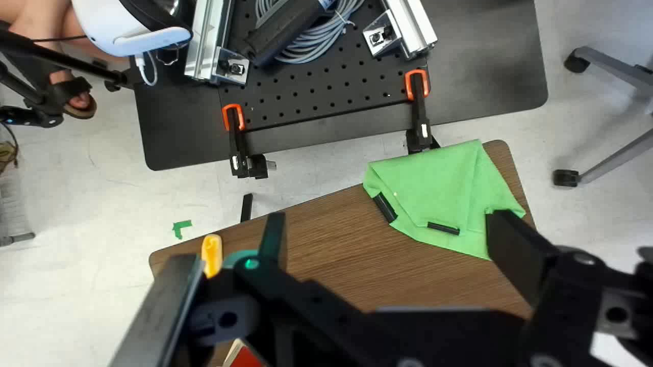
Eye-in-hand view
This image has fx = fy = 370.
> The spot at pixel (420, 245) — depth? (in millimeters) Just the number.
603
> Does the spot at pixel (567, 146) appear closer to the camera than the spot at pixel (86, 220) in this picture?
yes
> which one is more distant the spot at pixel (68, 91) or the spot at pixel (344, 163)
spot at pixel (344, 163)
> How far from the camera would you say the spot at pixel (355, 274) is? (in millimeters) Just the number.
618
